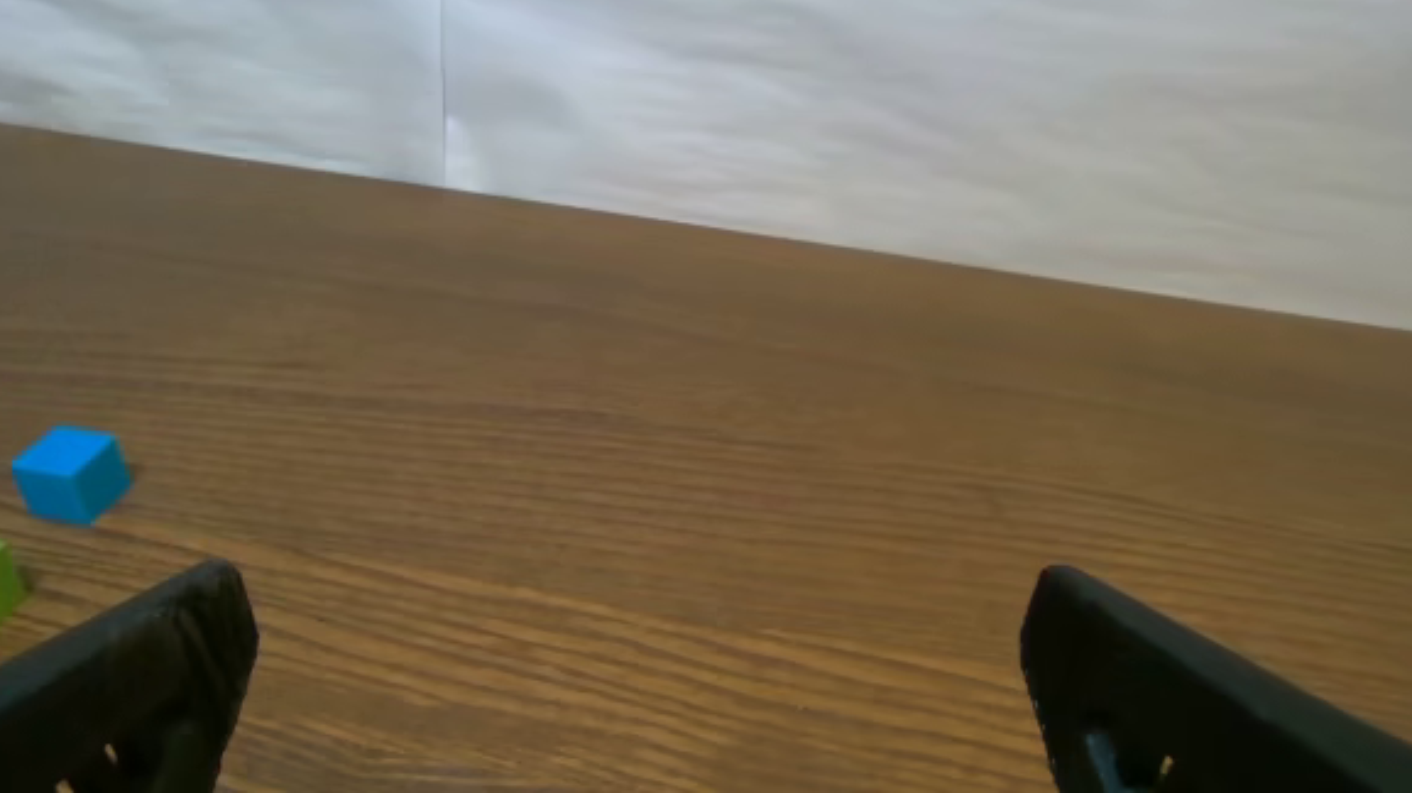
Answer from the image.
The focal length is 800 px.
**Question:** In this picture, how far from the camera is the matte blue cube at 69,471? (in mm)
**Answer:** That's 311 millimeters.

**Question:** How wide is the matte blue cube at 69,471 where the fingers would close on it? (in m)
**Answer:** Somewhere near 0.041 meters.

